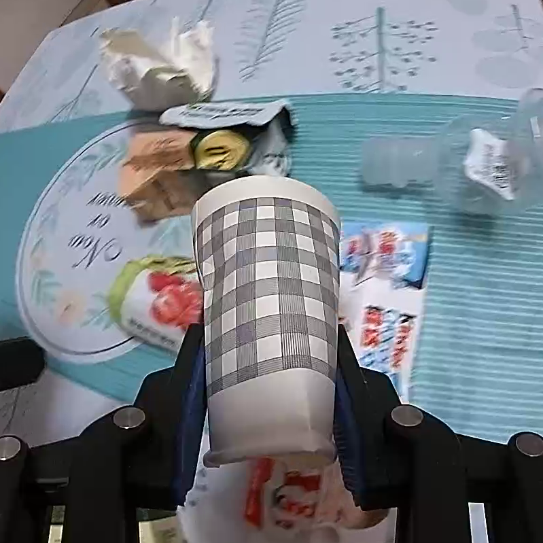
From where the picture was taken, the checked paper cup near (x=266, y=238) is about 11 cm away.
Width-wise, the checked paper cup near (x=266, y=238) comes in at 4 cm.
